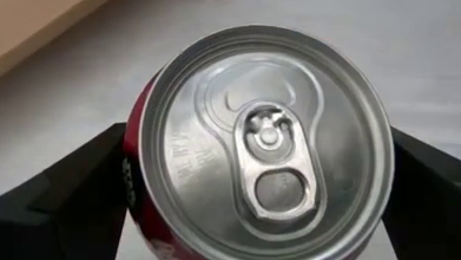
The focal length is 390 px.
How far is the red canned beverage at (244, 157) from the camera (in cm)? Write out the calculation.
True span ≈ 5.7 cm
Opposite edges: (124, 159), (393, 156)
Apparent span = √((393 − 124)² + (159 − 156)²) = 269 px
Distance = focal length × true span / apparent span = 390 × 5.7 / 269 = 8.3 cm
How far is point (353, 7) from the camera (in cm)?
23.8
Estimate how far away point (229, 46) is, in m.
0.086
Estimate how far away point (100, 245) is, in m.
0.072
